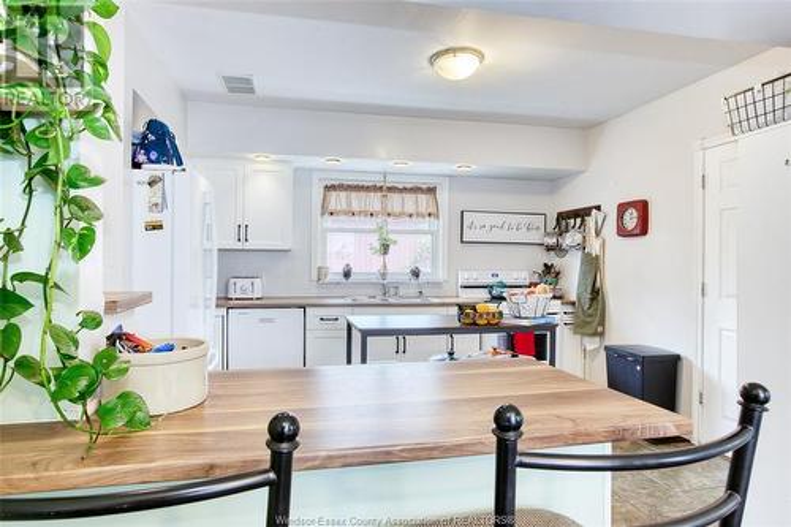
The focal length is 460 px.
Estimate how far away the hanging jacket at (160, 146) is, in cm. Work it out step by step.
Edges: (131, 159), (183, 159)
Physical size ≈ 25.8 cm
Size in the image = 183 - 131 = 52 px
Distance from the camera = focal length * physical size / size in the image = 460 * 25.8 / 52 = 228.2 cm
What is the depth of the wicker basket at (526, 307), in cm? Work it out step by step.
Edges: (506, 305), (549, 305)
Physical size ≈ 31.2 cm
Size in the image = 549 - 506 = 43 px
Distance from the camera = focal length * physical size / size in the image = 460 * 31.2 / 43 = 333.8 cm
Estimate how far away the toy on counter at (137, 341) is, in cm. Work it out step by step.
Edges: (111, 331), (172, 351)
Physical size ≈ 15.0 cm
Size in the image = sqrt((172 - 111)^2 + (351 - 331)^2) = 64 px
Distance from the camera = focal length * physical size / size in the image = 460 * 15.0 / 64 = 107.8 cm
